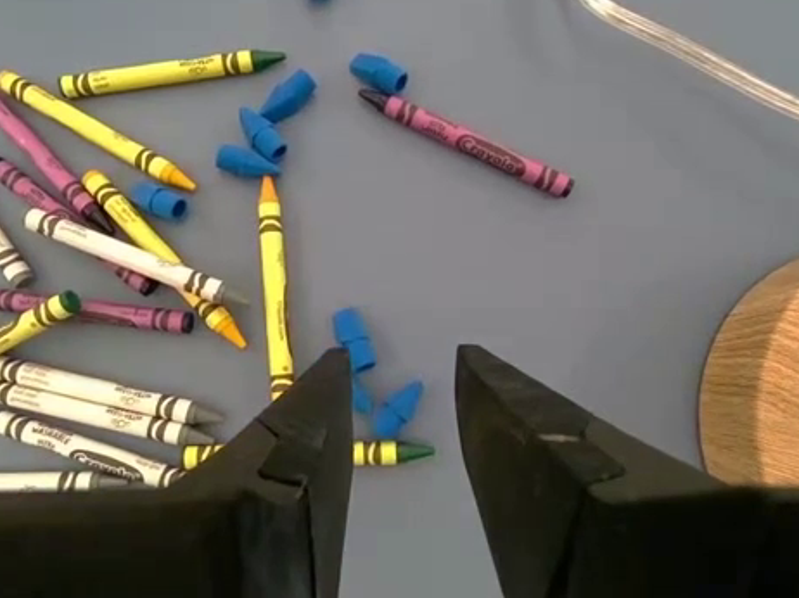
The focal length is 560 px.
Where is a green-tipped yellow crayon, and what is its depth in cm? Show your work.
Position in the image: (232, 63)
Endpoints: (61, 87), (284, 56)
Apparent size = √((284 − 61)² + (87 − 56)²) = 225 px
Actual size ≈ 9.0 cm
Distance from the camera = focal length × actual size ÷ apparent size = 560 × 9.0 ÷ 225 = 22.4 cm
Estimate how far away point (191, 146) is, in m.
0.23
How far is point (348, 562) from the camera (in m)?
0.20
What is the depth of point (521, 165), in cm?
21.7
